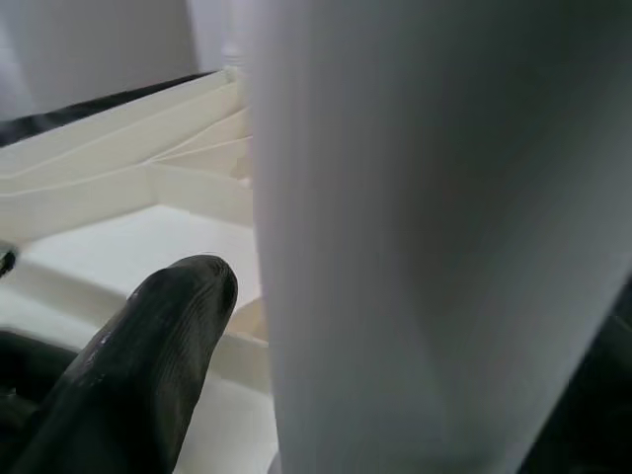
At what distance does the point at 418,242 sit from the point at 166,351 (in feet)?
0.143

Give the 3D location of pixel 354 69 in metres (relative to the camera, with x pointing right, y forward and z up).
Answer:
(0.005, 0.056, 0.023)

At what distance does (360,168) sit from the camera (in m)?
0.061

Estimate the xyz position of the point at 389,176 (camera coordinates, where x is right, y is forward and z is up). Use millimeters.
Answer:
(11, 60, 9)

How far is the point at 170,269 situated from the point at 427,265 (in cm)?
5.1

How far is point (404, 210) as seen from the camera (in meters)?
0.062

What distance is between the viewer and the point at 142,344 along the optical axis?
61mm

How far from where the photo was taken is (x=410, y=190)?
0.198 ft

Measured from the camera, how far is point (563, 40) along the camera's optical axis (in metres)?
0.044

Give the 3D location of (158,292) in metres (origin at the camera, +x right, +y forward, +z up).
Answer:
(-0.028, 0.070, -0.011)

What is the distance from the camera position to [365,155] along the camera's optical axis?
6.0 centimetres

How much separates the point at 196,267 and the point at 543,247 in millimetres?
64

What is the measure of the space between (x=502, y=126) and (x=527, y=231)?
0.017 m

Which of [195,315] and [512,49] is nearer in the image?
[512,49]

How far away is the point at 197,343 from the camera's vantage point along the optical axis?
0.070 meters

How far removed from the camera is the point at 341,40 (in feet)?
0.194

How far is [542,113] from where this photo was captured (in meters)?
0.048

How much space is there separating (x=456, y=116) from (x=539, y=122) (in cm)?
1.0

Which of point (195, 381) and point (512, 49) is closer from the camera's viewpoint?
point (512, 49)
